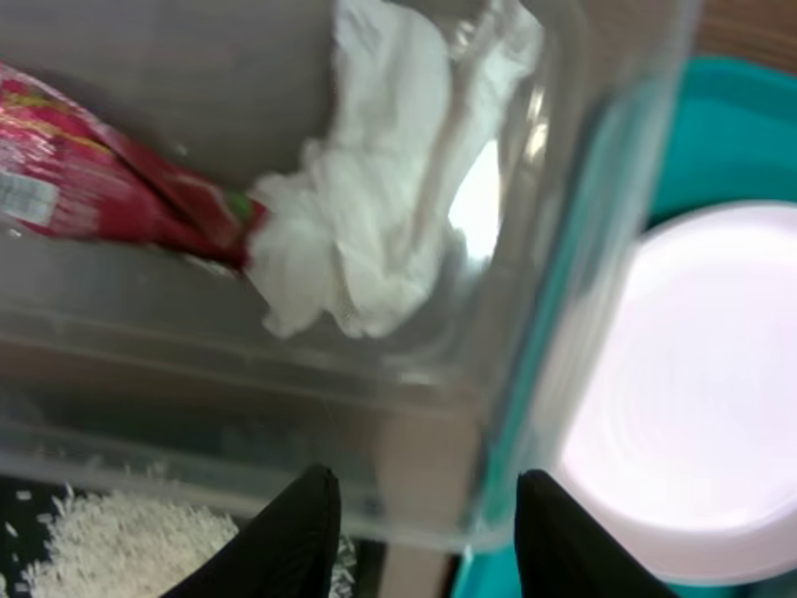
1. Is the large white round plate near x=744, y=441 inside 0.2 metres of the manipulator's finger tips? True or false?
False
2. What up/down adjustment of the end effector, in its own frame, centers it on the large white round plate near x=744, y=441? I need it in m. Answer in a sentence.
In the end effector's frame, the vertical correction needed to align with the large white round plate near x=744, y=441 is 0.110 metres down.
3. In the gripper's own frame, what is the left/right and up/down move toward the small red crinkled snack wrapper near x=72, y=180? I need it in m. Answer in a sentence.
The in-plane displacement from the gripper axis to the small red crinkled snack wrapper near x=72, y=180 amounts to 0.132 metres to the left and 0.025 metres up.
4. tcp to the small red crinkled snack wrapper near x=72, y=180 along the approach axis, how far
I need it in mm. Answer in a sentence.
In the pointing direction, the distance still to close between the jaws and the small red crinkled snack wrapper near x=72, y=180 is 126 millimetres.
